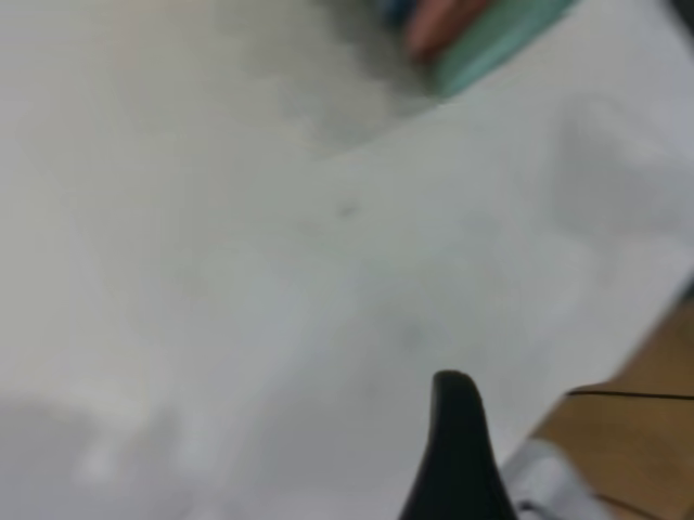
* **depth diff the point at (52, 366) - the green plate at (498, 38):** -0.08 metres
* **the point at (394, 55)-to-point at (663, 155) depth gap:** 0.13 metres
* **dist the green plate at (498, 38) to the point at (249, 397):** 0.32 metres
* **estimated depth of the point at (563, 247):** 0.62 metres
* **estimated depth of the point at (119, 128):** 0.46 metres
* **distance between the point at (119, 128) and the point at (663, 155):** 0.54 metres
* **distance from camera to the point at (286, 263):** 0.50 metres
